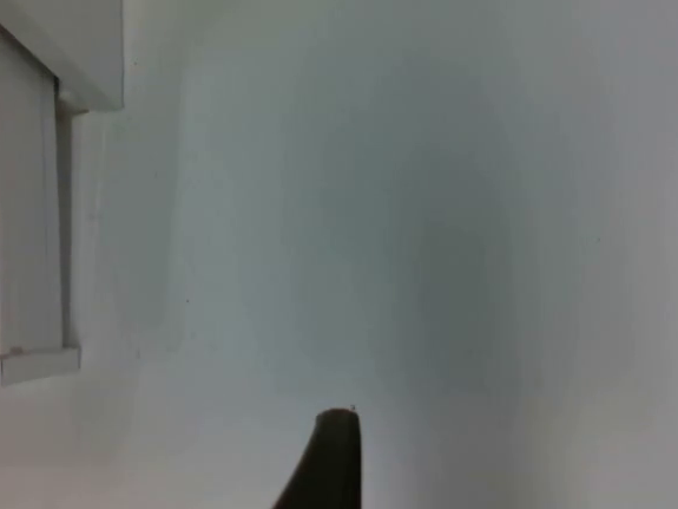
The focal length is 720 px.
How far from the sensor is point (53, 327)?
0.352m

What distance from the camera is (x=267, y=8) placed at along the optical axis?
0.402m

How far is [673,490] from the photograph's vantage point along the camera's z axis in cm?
33.2

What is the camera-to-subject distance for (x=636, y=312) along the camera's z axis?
0.351 m

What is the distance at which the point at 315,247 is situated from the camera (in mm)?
370

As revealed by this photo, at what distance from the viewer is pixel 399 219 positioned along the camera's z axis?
370 mm

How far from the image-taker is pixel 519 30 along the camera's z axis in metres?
0.387

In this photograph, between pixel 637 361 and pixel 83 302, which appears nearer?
pixel 637 361

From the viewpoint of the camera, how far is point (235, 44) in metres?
0.399

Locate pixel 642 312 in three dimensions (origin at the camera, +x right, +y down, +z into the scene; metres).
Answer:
(0.146, 0.028, 0.351)

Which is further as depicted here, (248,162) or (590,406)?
(248,162)

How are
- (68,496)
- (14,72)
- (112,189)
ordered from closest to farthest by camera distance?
(14,72), (68,496), (112,189)

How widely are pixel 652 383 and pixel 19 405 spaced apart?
0.311 m

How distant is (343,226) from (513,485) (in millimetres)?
150

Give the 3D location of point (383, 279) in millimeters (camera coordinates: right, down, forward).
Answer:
(23, 13, 364)

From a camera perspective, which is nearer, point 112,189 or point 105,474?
point 105,474

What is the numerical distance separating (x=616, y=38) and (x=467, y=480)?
23.9 centimetres

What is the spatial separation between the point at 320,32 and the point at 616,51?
0.512 feet

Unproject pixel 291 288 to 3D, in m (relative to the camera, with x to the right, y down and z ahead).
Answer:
(-0.024, 0.018, 0.367)

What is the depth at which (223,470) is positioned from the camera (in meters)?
0.350

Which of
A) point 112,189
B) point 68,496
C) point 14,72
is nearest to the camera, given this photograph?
point 14,72

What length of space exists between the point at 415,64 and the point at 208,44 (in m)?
0.115

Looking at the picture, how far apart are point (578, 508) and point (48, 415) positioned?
0.260 metres
